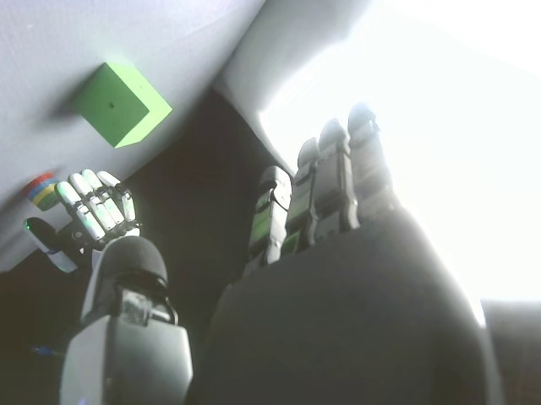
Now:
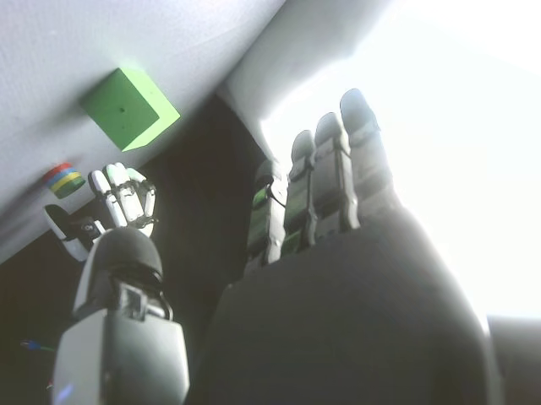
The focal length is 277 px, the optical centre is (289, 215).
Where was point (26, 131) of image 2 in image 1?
[16, 131]
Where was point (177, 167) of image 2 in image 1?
[177, 164]
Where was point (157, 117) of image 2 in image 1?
[147, 111]
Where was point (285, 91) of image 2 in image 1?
[280, 80]
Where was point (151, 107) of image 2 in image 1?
[141, 101]
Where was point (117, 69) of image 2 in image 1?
[104, 64]
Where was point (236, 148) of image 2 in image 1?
[235, 142]
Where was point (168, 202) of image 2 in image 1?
[169, 202]
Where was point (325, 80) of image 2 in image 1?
[320, 66]
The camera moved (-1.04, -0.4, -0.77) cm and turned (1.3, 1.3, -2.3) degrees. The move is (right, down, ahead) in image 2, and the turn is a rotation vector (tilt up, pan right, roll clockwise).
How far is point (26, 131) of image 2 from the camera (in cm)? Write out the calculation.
In image 1: (16, 131)
Lens distortion: too large to triangulate
Depth by eye ≈ 27.6 cm
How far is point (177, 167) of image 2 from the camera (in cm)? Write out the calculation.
In image 1: (177, 164)
Lens distortion: small
Without the rotation = (177, 164) rotated by (-1.3, -1.3, 2.3) degrees = (172, 165)
Disparity in x = 172 - 177 = -5 px, too small to triangulate
Depth by eye ≈ 91.3 cm
